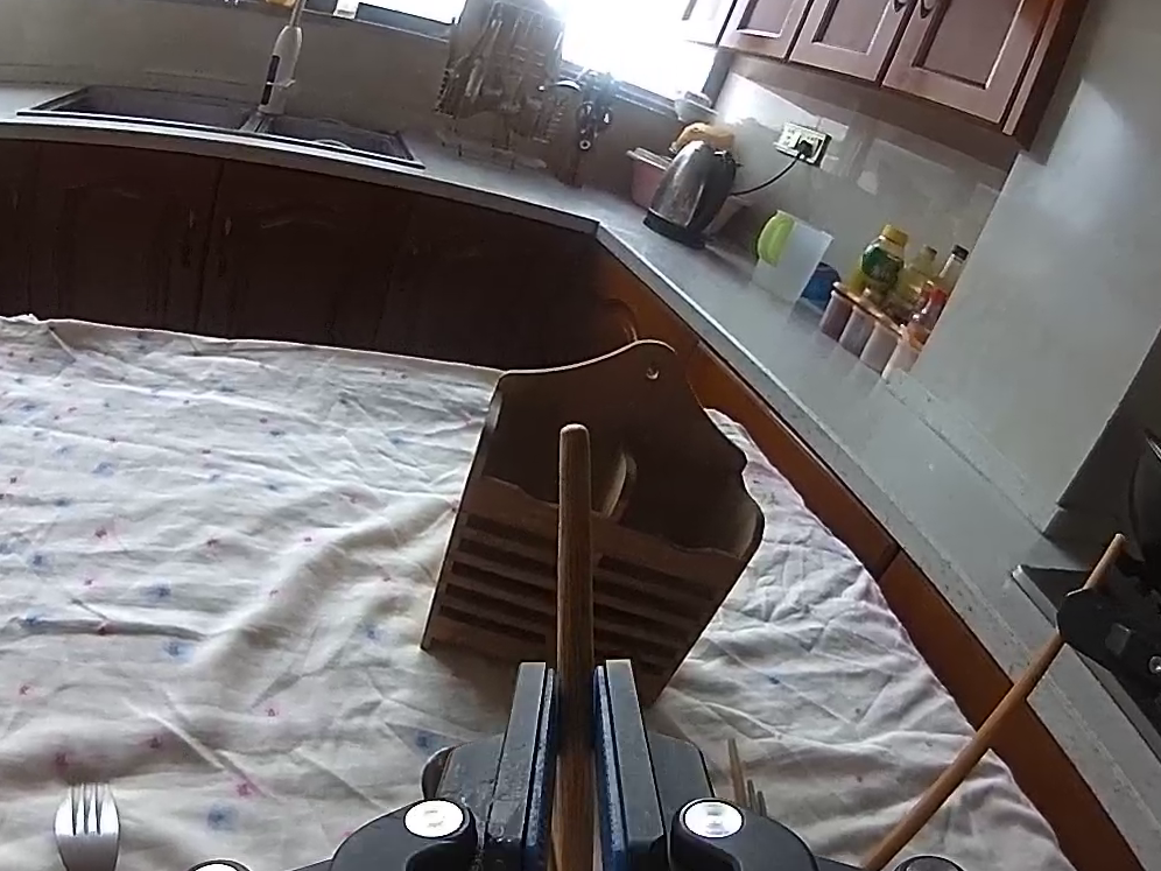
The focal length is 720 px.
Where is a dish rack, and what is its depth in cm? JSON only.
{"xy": [689, 510], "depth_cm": 40.1}
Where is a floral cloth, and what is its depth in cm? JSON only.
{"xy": [145, 562], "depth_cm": 35.3}
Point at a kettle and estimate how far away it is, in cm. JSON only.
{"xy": [702, 173], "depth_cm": 137.7}
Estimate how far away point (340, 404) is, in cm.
54.8
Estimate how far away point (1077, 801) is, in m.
0.441
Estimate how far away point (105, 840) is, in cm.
22.0
